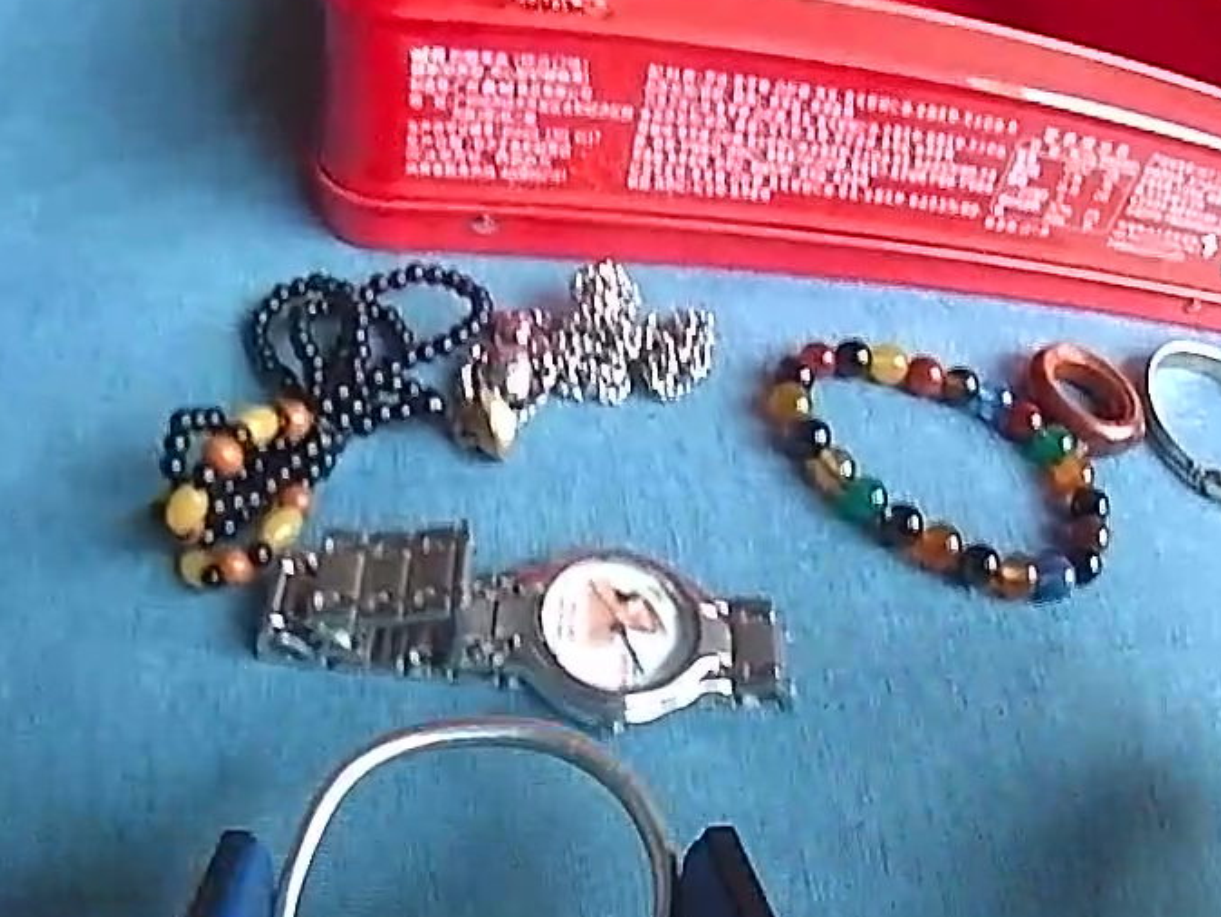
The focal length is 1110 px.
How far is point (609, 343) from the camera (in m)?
0.203
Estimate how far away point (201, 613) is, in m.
0.169
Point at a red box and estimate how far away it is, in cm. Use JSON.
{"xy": [642, 0], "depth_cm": 17.6}
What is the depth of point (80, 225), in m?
0.222
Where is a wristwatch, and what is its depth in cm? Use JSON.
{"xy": [613, 638], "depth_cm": 16.4}
